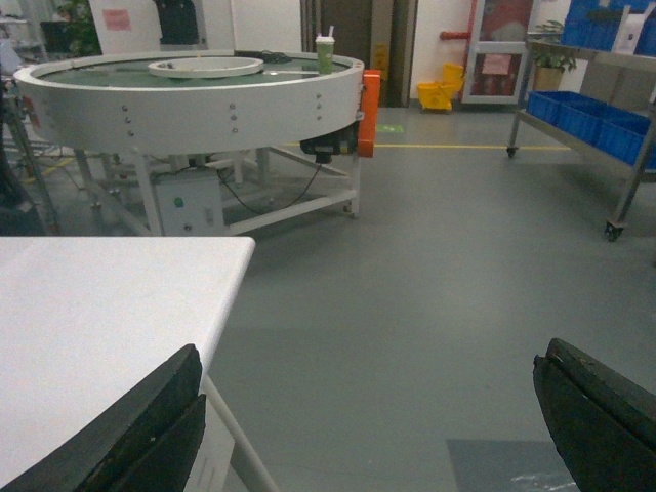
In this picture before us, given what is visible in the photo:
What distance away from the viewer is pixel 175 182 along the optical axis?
1681 millimetres

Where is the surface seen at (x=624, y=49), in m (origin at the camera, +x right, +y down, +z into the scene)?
(1.630, -1.179, 2.353)

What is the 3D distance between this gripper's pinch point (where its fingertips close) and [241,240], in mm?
601

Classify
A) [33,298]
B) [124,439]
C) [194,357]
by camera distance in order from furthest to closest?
[33,298], [194,357], [124,439]

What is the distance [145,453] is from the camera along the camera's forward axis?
0.250 ft

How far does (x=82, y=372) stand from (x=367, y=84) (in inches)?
77.73

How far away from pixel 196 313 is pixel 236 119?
4.043 feet

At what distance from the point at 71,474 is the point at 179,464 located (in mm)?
31

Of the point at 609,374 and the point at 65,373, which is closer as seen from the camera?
the point at 609,374

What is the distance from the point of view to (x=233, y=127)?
1.586 m

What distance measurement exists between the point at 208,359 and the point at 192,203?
1407 millimetres

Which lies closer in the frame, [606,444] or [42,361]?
[606,444]

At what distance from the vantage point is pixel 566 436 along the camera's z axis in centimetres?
9.3

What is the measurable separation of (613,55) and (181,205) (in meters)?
2.418

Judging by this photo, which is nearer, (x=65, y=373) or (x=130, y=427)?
(x=130, y=427)

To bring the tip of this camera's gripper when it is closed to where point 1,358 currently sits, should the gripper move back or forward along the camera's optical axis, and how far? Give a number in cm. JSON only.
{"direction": "forward", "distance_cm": 34.8}

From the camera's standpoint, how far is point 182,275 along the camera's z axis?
0.591 meters

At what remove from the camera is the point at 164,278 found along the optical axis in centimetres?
58.4

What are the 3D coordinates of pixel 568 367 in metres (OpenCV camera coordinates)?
(0.050, 0.024, 0.090)

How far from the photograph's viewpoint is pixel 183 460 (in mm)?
92

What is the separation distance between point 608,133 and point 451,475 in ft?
7.146

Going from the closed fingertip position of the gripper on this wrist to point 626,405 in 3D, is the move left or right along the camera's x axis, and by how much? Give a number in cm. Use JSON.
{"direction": "right", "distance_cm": 4.3}

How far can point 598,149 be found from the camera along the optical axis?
8.044 feet

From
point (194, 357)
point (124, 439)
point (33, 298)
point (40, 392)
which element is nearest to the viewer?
point (124, 439)

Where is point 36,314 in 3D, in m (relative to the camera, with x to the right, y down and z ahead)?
(-0.378, 0.073, 0.515)

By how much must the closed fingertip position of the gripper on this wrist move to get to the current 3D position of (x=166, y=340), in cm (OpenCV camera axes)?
(-20.5, 7.4, 37.2)

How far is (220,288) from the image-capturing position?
56.4cm
